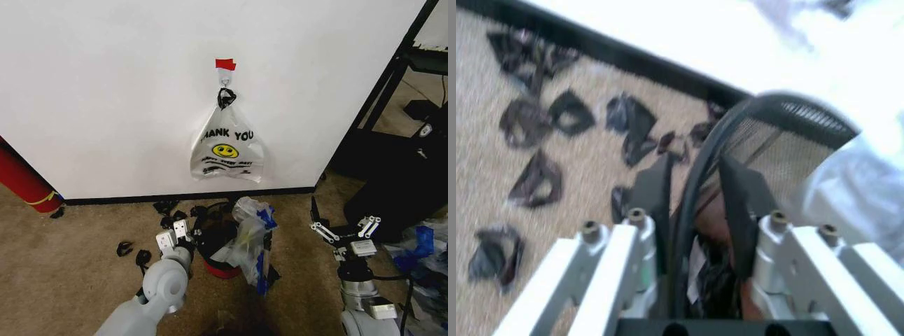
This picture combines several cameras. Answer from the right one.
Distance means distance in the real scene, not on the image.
[request] dist the spot at pixel (554, 78) to the spot at pixel (600, 55)? No need to be exact.
[reply] ~0.08 metres
[request] Give me the range from the camera to the spot at pixel (674, 23). No need to be exact.
[reply] ~0.36 metres
[request] What distance separates the spot at pixel (698, 137) from the camera? No need to be exact.
[reply] ~0.45 metres
[request] Tell me how far into the scene the spot at pixel (554, 78) sits, measured from the camera. No need to be exact.
[reply] ~0.37 metres
